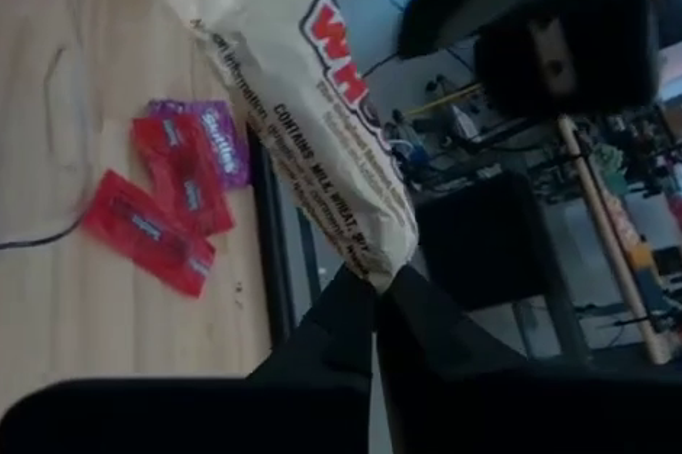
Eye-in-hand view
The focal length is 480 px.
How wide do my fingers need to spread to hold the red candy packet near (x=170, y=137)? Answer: roughly 5.9 cm
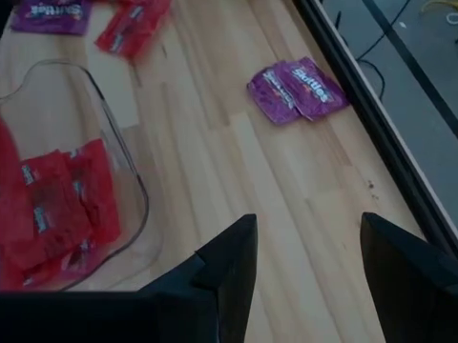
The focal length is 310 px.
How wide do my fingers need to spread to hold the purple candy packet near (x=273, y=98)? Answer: roughly 3.8 cm
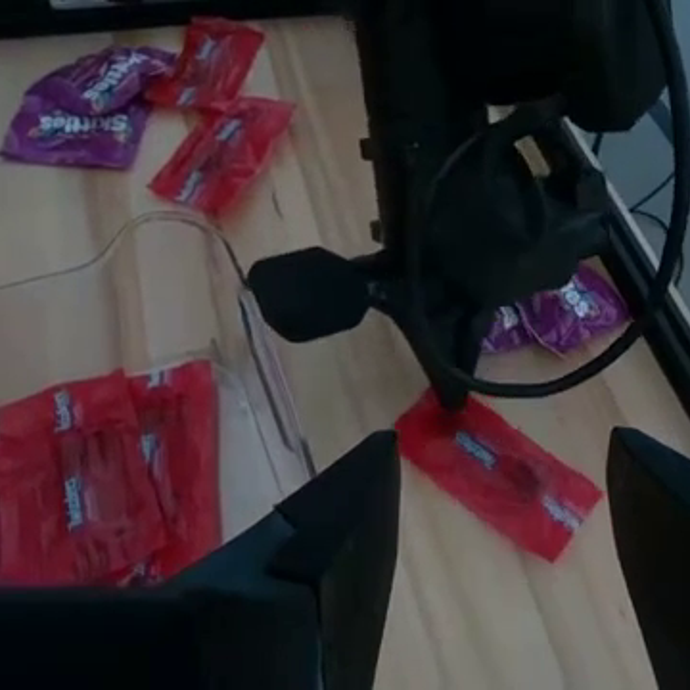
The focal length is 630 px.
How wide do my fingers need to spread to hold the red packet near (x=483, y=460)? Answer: roughly 5.0 cm
